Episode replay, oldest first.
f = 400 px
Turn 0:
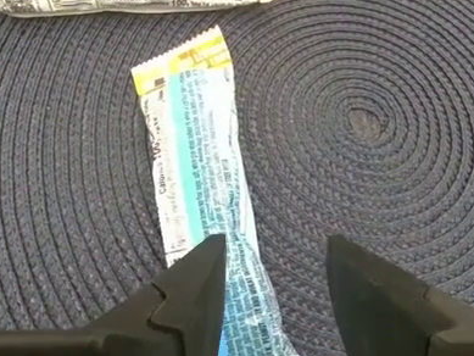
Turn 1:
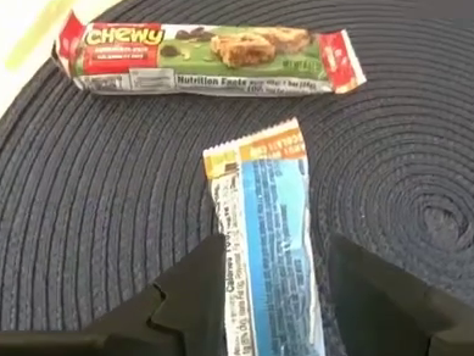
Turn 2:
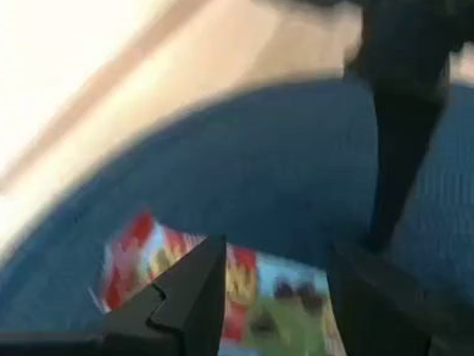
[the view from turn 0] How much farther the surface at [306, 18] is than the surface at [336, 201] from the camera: 3.3 centimeters.
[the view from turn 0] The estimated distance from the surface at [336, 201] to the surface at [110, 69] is 10.6 centimeters.
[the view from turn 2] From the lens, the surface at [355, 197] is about 16.1 centimeters away.
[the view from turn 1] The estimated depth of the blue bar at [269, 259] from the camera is 12.5 centimeters.
